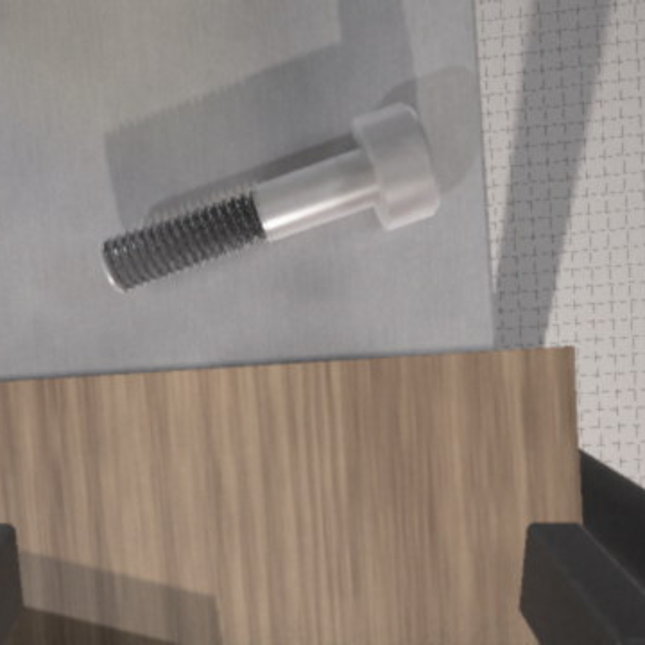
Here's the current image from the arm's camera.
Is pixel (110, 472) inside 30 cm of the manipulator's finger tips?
Yes.

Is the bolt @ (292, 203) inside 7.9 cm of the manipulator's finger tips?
No.

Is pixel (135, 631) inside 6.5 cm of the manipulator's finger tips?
No.

